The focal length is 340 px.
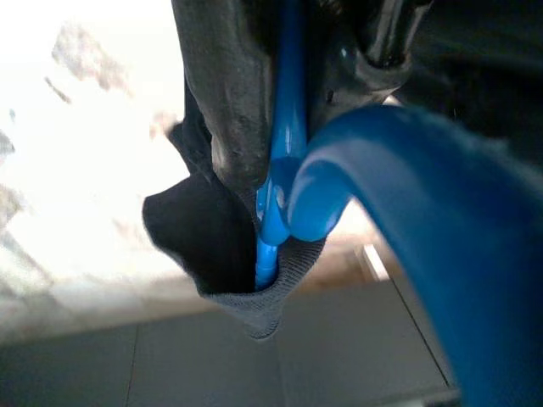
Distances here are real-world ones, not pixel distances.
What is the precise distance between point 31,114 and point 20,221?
351 millimetres

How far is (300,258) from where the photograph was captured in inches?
4.69

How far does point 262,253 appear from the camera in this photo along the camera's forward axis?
111mm

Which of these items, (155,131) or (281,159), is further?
(155,131)

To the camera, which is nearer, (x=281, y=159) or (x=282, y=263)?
(x=281, y=159)

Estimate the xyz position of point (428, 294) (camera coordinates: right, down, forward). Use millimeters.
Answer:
(25, 14, 53)

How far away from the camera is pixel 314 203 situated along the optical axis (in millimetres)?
71

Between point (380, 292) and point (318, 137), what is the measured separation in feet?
3.249

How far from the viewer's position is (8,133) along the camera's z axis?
2.547 feet

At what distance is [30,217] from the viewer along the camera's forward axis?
36.76 inches

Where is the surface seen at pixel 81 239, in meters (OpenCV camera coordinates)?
(-0.583, 0.099, 1.011)

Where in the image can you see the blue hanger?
(286, 178)

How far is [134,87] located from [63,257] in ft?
2.056

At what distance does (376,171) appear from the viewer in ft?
0.187

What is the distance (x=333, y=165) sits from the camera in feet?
0.214

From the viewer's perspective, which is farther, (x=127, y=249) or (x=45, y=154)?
(x=127, y=249)

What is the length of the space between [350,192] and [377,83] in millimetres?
23

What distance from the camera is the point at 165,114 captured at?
2.632 feet
